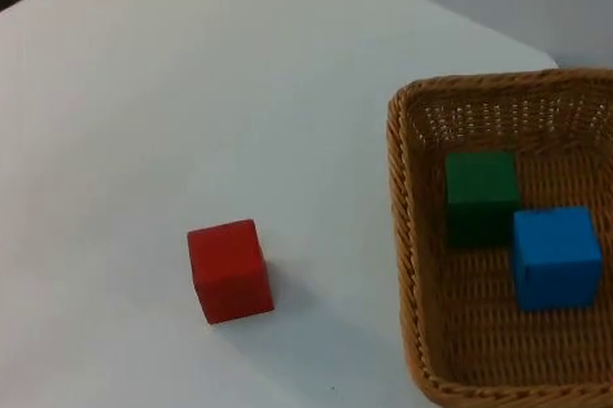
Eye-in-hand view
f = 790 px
Q1. Would you say the green cube at [484, 194] is wider than 7cm?
A1. no

Q2. Is the red cube at [230, 279] more than 8cm wide, edge to edge?
A2. no

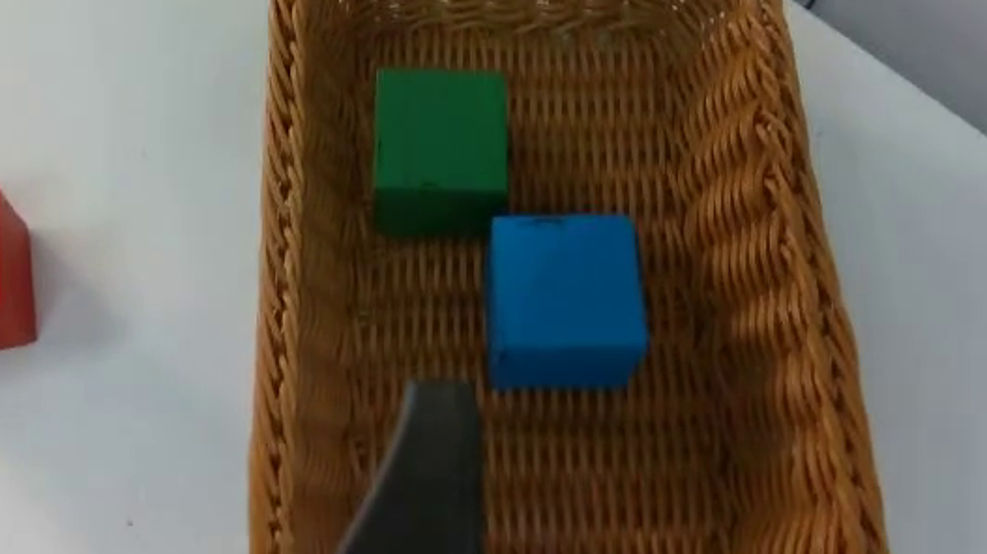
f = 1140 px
Q3. Would you say the blue cube at [564, 277] is wider than 10cm?
A3. no

